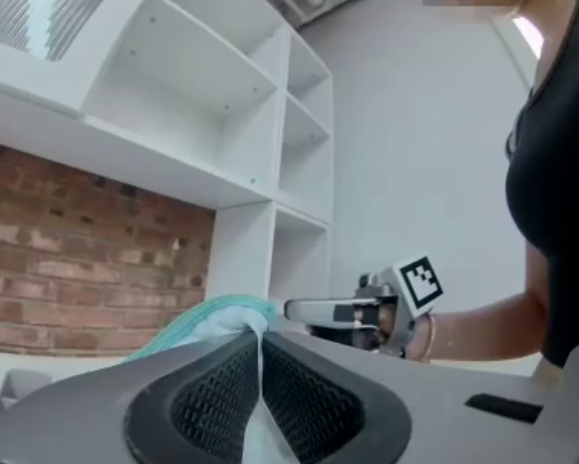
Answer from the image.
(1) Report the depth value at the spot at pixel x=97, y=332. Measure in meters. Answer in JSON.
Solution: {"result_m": 0.447}
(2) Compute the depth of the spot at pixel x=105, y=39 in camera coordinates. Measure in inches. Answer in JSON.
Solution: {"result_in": 8.2}
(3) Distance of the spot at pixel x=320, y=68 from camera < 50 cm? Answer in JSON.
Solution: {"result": false}
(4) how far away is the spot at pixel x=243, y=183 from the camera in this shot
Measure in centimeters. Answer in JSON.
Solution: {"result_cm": 45.6}
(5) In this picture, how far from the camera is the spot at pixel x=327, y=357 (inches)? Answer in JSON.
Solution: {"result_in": 3.3}
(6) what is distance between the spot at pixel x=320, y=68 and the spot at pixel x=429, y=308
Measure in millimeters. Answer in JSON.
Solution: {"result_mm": 925}
